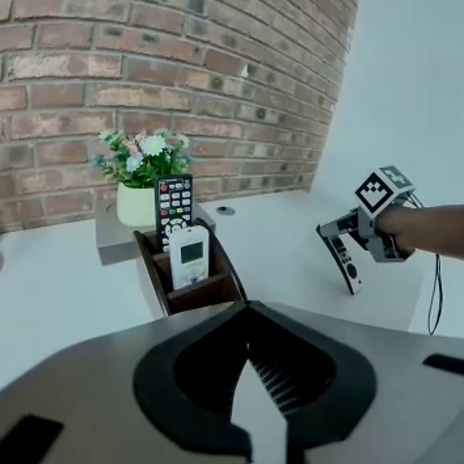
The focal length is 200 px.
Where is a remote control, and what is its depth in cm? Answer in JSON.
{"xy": [174, 190], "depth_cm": 23.9}
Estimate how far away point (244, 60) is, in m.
0.47
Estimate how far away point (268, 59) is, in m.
0.51
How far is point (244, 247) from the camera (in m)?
0.46
